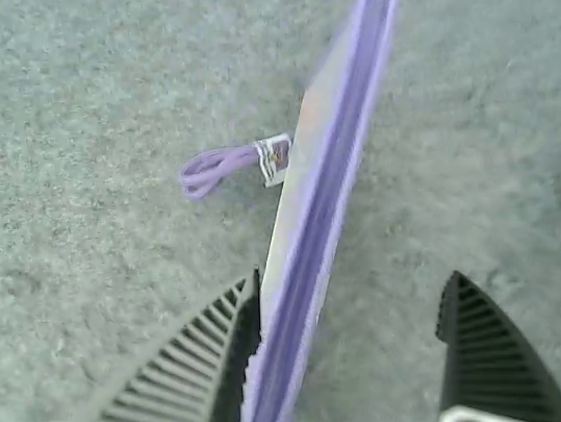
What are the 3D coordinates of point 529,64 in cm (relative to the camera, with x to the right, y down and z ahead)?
(15.9, -9.4, 29.9)

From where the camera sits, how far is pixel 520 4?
303 mm

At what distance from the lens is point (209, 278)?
0.260 meters

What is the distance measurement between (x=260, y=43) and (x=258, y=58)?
1.0 centimetres

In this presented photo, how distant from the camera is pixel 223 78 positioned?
0.927ft

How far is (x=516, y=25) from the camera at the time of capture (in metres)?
0.301

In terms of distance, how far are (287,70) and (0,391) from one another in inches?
9.08

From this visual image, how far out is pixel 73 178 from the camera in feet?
0.875

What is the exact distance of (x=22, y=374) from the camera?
9.62 inches

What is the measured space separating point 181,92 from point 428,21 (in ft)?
0.525

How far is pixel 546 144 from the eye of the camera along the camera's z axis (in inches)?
11.59

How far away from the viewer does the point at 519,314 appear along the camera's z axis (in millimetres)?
277

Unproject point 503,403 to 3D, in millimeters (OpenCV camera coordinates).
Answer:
(38, 33, 80)

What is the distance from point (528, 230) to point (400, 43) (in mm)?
139
